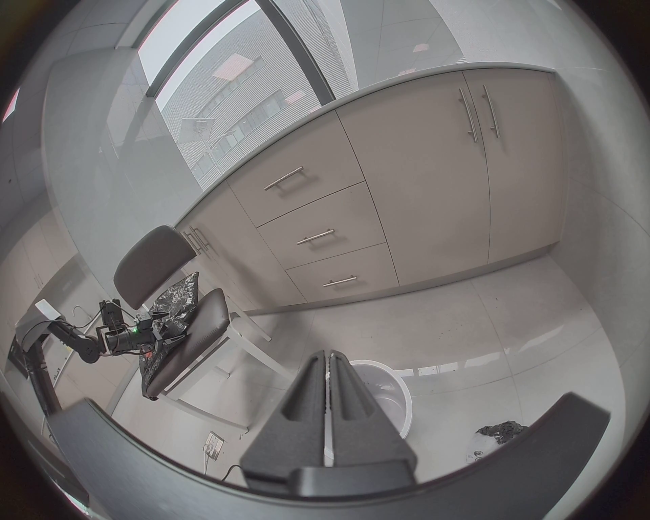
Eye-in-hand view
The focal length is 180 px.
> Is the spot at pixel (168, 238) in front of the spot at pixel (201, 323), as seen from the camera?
No
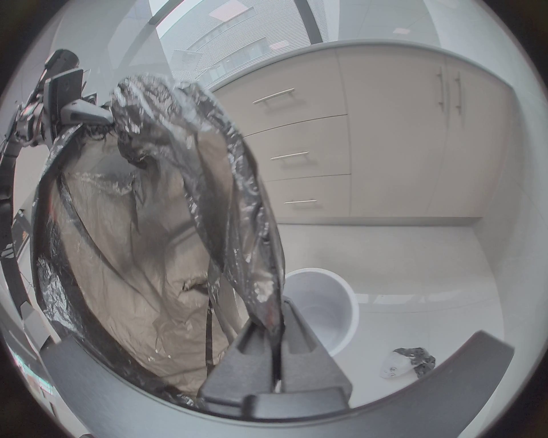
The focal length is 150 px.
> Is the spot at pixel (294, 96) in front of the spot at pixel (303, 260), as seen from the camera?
Yes
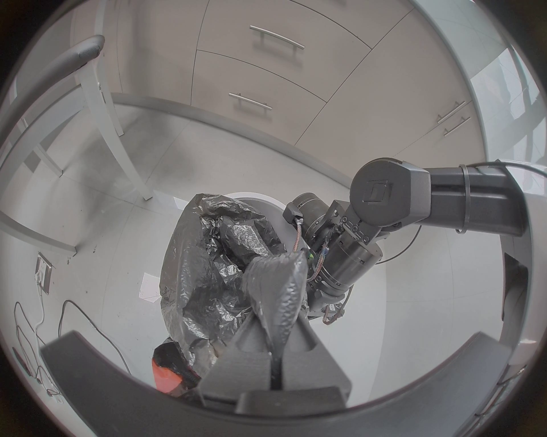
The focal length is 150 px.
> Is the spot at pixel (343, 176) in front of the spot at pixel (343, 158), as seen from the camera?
No
